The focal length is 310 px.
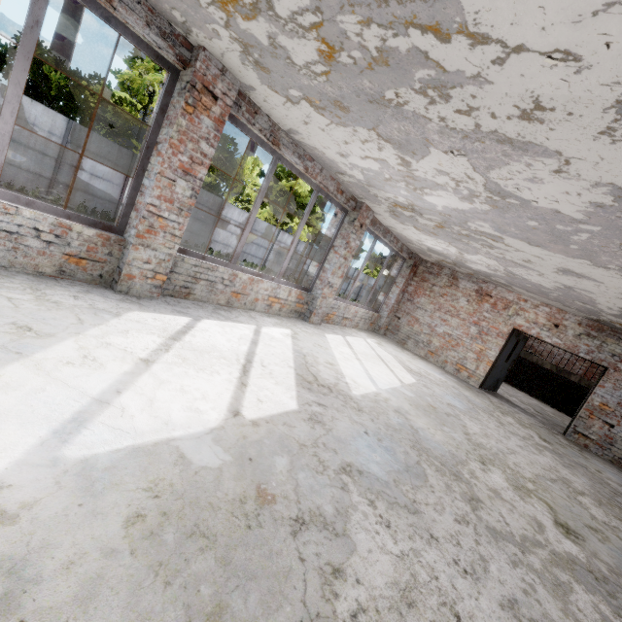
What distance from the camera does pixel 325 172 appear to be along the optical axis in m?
6.25

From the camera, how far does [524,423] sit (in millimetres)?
7941

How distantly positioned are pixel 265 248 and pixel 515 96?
79.4 feet

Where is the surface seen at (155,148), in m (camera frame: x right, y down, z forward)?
(-2.00, -2.09, 4.00)

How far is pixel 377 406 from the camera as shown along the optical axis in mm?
4434

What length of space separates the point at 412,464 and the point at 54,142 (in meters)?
18.9

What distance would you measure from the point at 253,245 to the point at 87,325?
22291mm

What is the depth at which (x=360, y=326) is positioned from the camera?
10578 mm

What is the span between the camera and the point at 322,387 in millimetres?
4203

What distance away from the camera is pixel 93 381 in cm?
232

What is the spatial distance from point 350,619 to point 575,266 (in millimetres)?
5974

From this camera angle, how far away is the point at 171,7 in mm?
3188

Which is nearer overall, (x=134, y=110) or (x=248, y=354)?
(x=248, y=354)

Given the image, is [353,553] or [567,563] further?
[567,563]

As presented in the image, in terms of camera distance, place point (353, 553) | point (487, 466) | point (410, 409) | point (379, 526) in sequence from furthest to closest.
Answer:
point (410, 409)
point (487, 466)
point (379, 526)
point (353, 553)

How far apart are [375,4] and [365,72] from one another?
73 centimetres

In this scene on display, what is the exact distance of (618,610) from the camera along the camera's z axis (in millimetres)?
2498

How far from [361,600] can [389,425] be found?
2469mm

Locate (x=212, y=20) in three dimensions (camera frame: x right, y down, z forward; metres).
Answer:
(-0.98, -2.89, 3.10)

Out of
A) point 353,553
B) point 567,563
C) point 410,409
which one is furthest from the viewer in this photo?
point 410,409

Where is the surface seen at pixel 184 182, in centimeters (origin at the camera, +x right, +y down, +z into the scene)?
(-169, -172, 416)

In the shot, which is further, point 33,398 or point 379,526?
point 379,526

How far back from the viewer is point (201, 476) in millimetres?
1937
